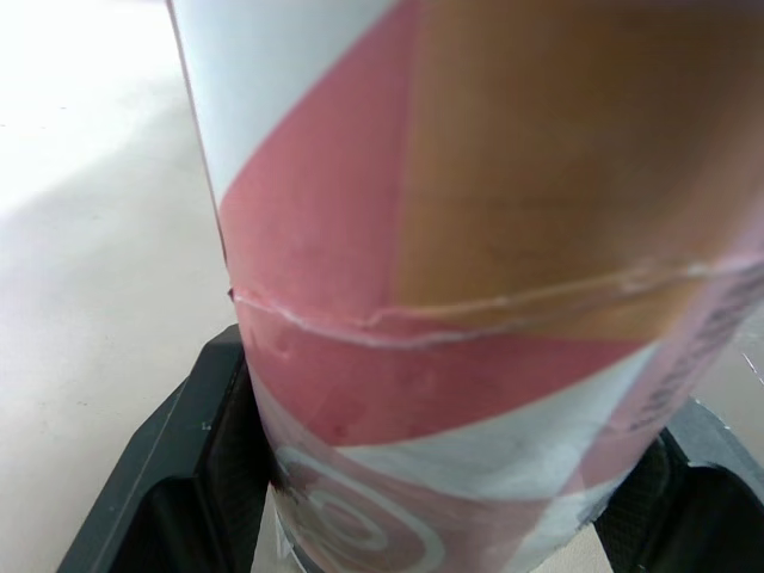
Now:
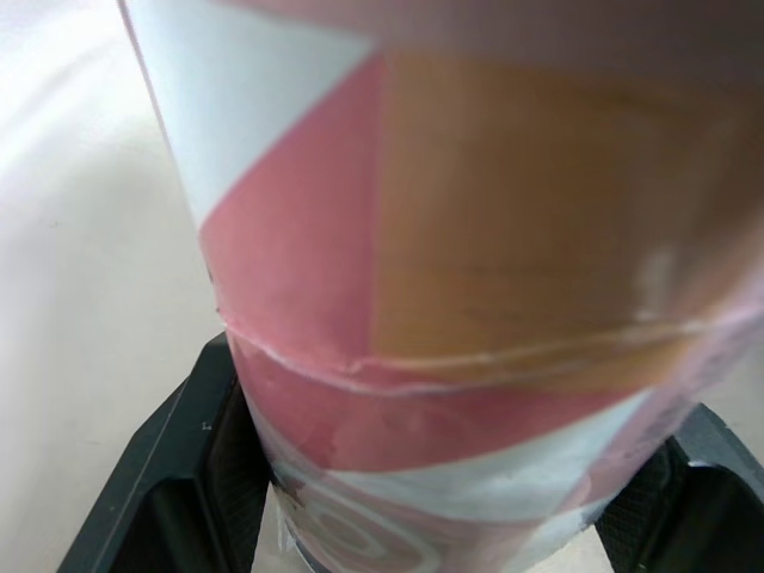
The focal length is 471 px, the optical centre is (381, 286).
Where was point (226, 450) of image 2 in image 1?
on the gripper
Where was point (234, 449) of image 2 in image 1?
on the gripper
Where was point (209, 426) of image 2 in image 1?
on the gripper
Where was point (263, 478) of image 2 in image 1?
on the gripper
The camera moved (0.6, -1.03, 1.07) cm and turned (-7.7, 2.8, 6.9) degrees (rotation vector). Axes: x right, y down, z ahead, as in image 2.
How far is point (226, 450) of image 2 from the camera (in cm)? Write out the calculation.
Match in image 1: it moves with the camera, so can't triangulate
Depth by eye ≈ 6.2 cm
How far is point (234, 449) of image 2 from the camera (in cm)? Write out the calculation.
Match in image 1: it moves with the camera, so can't triangulate
Depth by eye ≈ 6.4 cm
